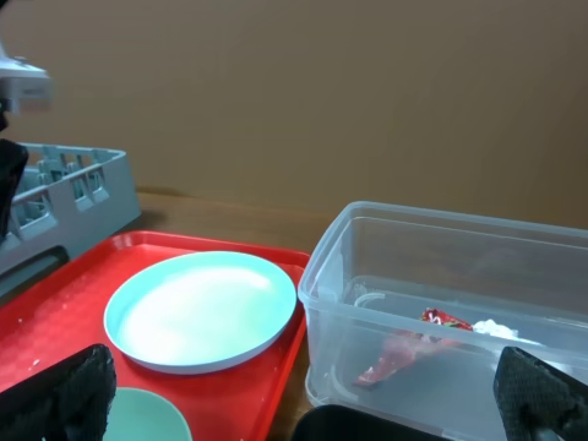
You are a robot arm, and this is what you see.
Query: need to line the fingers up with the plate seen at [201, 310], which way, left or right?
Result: left
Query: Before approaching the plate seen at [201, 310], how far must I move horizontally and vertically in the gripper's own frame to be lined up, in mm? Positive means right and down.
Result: -107, 180
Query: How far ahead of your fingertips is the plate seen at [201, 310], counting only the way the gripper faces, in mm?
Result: 255
